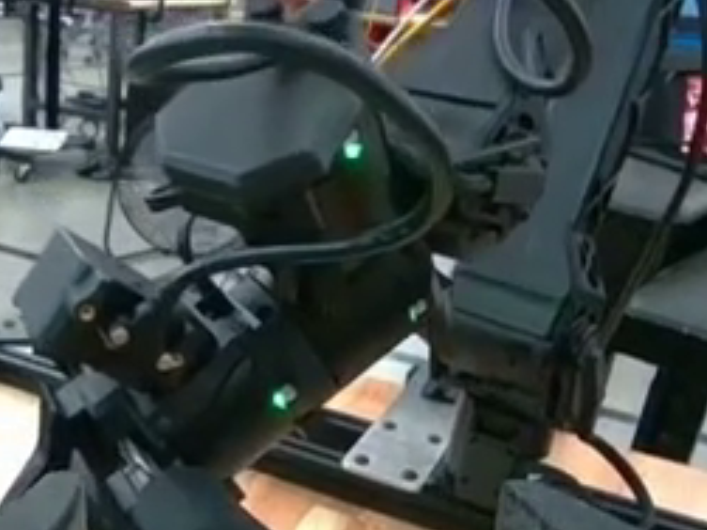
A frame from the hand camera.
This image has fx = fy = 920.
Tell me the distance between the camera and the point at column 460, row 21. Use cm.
41.2 cm.

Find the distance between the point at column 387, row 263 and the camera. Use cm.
30.5 cm.

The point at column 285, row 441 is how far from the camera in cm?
58.7 cm.

